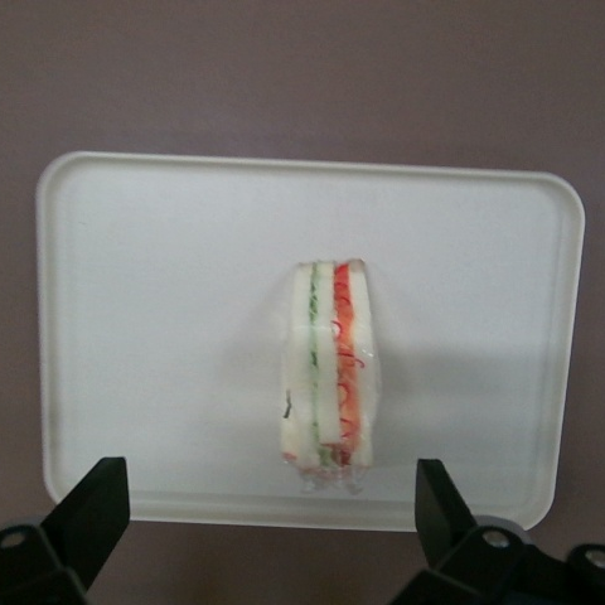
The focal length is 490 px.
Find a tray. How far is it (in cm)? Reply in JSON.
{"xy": [159, 316], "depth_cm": 35.3}
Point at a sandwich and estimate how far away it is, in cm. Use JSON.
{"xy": [333, 371], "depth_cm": 28.7}
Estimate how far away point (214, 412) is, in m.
0.36
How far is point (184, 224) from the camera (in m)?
0.34
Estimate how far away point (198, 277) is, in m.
0.35
